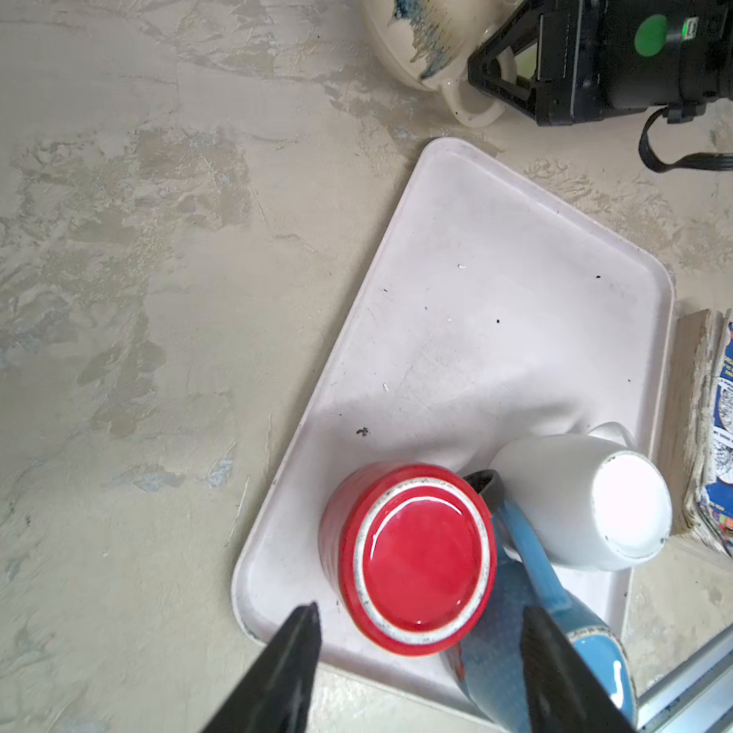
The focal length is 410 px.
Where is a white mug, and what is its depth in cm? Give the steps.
Location: (588, 490)
Edge pixels: (535, 530), (646, 457)
Size in the image = sqrt((646 - 535)^2 + (530 - 457)^2) = 133 px
Real size ≈ 7.3 cm
Depth = focal length * real size / size in the image = 410 * 7.3 / 133 = 22.5 cm
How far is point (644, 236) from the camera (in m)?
0.421
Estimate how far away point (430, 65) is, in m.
0.296
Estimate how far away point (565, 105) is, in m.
0.216
